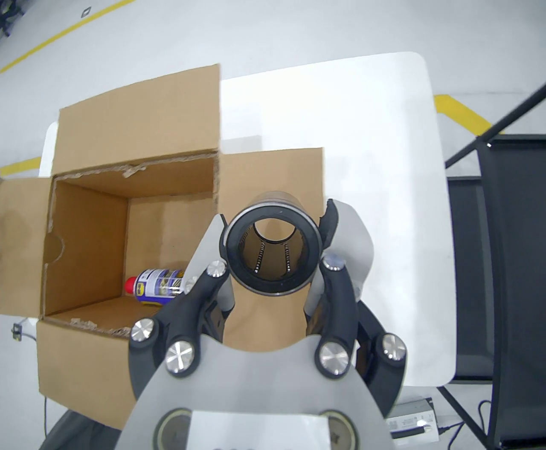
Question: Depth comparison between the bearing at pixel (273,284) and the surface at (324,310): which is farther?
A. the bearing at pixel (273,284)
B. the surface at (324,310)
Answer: A.

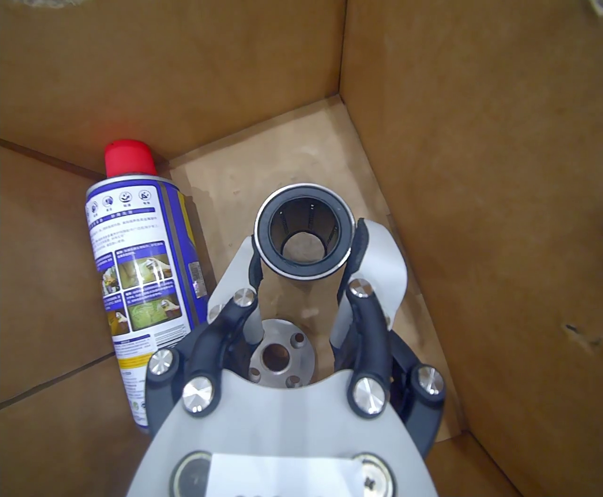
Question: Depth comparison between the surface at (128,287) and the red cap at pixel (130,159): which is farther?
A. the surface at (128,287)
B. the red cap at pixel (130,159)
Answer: B.

